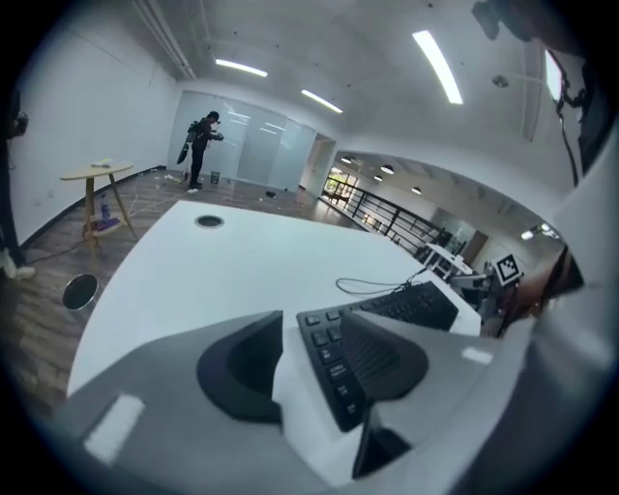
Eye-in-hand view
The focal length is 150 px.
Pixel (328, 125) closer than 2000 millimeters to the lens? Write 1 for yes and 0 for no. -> 0
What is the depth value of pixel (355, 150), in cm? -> 414.6 centimeters.
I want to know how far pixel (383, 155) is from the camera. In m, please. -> 3.398 meters.
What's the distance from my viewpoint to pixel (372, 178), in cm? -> 658.1 centimeters.
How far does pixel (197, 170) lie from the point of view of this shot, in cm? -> 230.2 centimeters.
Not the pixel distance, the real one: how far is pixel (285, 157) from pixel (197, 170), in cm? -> 284.5 centimeters.
